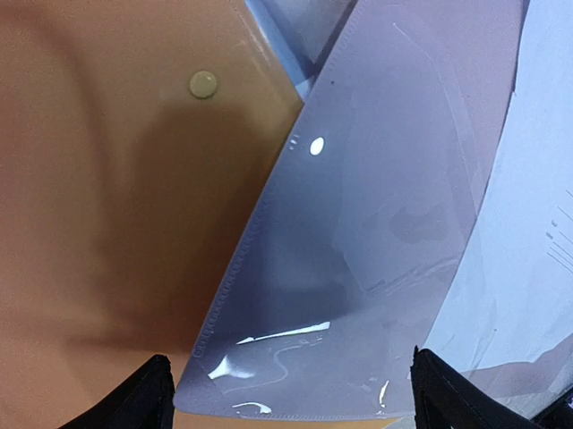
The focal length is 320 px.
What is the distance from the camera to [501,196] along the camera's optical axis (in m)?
0.135

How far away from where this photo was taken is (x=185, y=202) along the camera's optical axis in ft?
0.299

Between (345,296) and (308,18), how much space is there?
0.329ft

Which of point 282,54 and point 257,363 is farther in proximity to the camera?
point 257,363

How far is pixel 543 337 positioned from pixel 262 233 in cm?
25.1

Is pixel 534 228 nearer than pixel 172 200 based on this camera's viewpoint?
No

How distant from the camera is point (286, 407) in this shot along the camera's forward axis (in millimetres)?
124

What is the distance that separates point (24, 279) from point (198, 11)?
10.6 centimetres

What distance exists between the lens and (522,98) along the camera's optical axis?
0.416ft

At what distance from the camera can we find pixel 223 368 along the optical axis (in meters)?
0.110

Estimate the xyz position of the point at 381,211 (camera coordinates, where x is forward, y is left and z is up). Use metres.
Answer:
(0.109, -0.034, 0.001)

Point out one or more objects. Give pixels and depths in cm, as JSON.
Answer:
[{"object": "folder", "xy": [98, 223], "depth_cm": 8.6}, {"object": "white sheet", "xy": [538, 231], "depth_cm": 15.1}]

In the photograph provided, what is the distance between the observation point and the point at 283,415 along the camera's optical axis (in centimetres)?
12.5

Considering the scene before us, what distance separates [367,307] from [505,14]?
16.2cm

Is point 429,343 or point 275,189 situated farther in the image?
point 429,343

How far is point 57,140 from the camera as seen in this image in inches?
2.93

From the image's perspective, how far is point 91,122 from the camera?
7.6cm

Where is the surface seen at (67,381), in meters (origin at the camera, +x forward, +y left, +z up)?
(0.101, 0.096, -0.073)
